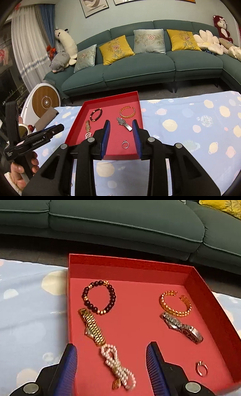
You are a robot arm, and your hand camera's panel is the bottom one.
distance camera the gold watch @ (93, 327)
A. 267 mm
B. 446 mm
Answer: A. 267 mm
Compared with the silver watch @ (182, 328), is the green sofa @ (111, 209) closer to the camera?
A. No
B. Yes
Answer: A. No
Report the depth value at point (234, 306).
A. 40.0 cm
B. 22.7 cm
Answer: A. 40.0 cm
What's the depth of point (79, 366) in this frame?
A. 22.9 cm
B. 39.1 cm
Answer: A. 22.9 cm
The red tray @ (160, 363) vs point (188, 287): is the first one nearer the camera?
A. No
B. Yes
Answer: B. Yes
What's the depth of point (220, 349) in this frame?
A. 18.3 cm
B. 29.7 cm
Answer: B. 29.7 cm
